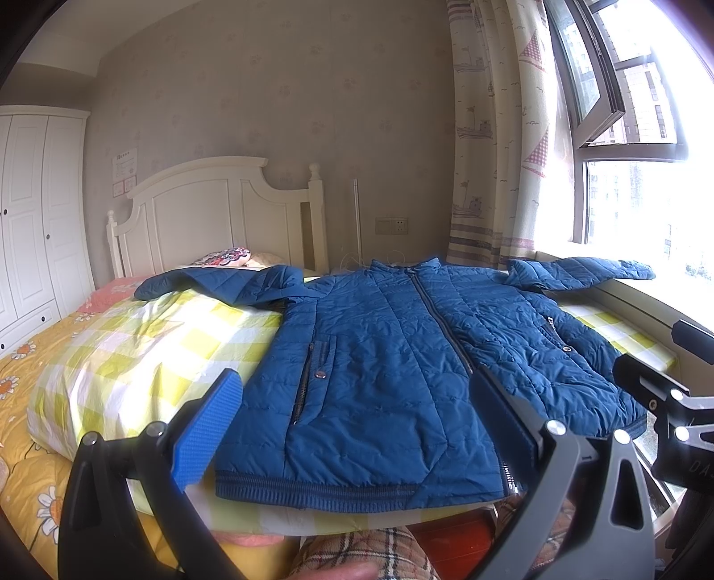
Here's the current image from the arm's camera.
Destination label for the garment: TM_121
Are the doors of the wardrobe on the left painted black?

No, the wardrobe doors are white.

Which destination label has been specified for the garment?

The specified destination label for the garment is TM_121.

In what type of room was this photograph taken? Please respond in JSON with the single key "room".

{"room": "bedroom"}

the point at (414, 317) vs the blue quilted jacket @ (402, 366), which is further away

the point at (414, 317)

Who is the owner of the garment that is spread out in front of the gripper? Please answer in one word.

Unknown

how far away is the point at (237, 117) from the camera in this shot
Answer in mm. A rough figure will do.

1183 millimetres

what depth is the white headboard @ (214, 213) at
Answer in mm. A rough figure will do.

1320 millimetres

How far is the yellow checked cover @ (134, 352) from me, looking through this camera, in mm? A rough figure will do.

308 millimetres

